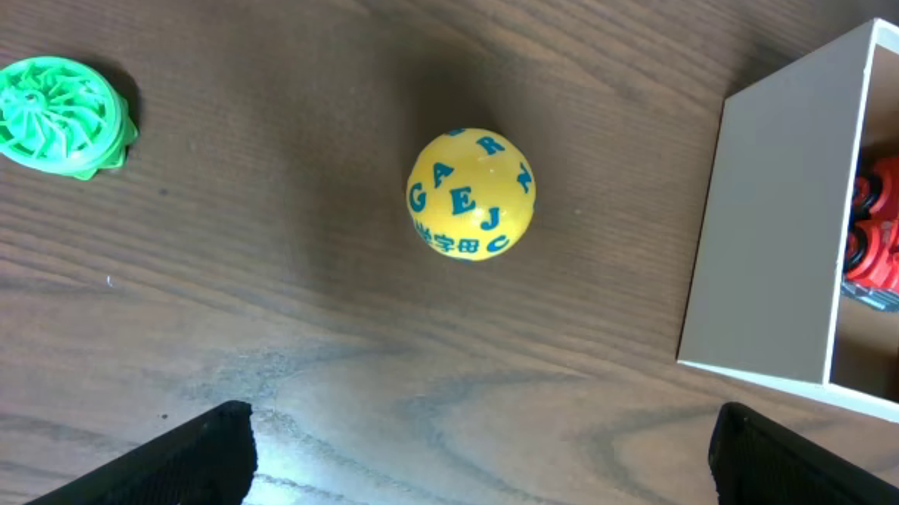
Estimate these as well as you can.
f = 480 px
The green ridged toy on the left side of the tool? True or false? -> True.
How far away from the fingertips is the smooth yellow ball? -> 14cm.
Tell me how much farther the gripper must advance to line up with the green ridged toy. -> 14cm.
